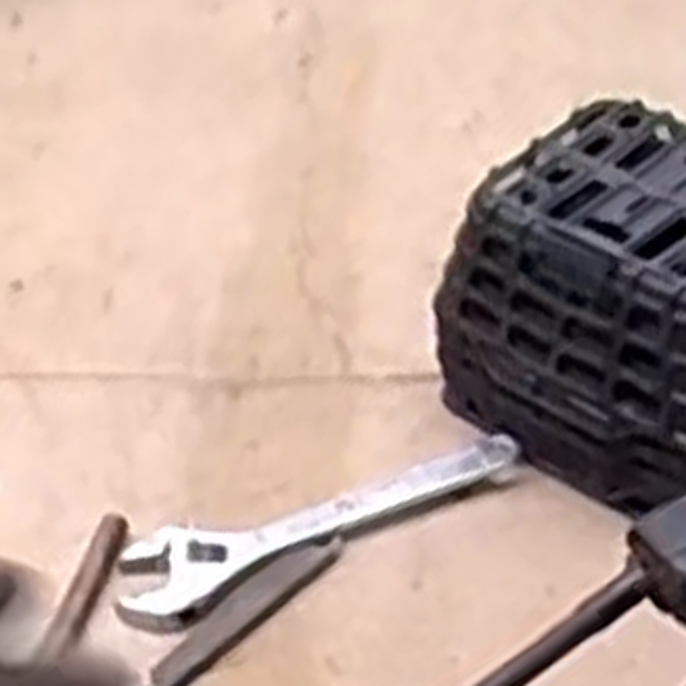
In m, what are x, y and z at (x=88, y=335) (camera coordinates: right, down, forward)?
(-0.249, -0.007, 1.592)

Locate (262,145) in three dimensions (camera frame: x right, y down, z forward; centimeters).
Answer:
(-9.1, -22.2, 185.7)

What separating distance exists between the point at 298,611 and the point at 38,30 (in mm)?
1092

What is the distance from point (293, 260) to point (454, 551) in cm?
45.8

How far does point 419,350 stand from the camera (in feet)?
4.935

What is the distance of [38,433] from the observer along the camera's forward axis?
1465mm

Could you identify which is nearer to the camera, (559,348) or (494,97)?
(559,348)

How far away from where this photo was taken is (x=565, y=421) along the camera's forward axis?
1.312 metres

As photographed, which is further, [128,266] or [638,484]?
[128,266]

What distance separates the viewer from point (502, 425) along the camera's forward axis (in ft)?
4.496

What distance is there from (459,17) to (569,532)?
88.8 centimetres

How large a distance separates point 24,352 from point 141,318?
12.0 centimetres

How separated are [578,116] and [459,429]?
0.284m

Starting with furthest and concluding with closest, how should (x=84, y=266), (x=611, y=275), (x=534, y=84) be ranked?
(x=534, y=84)
(x=84, y=266)
(x=611, y=275)

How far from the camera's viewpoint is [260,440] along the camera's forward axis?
142.5 centimetres

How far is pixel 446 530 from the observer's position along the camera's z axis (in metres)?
1.349

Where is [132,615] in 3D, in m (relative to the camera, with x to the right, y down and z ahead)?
(-0.164, 0.213, 1.250)

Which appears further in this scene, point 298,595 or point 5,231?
point 5,231

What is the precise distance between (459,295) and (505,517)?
0.618 feet

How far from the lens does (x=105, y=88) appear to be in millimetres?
1990

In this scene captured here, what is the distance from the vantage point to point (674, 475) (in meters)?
1.259

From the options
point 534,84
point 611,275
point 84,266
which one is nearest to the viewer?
point 611,275

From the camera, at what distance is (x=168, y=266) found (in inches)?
66.08
